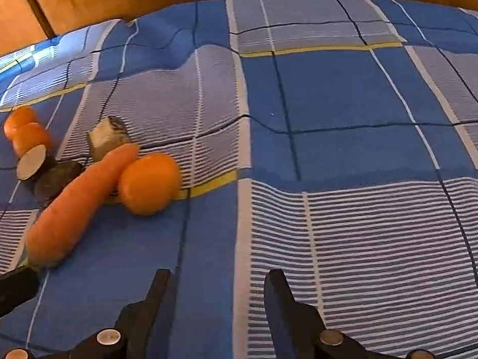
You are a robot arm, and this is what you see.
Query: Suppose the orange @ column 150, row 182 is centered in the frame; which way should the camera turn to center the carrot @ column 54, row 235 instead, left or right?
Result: Left.
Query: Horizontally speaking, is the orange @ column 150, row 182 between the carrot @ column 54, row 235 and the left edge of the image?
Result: No.
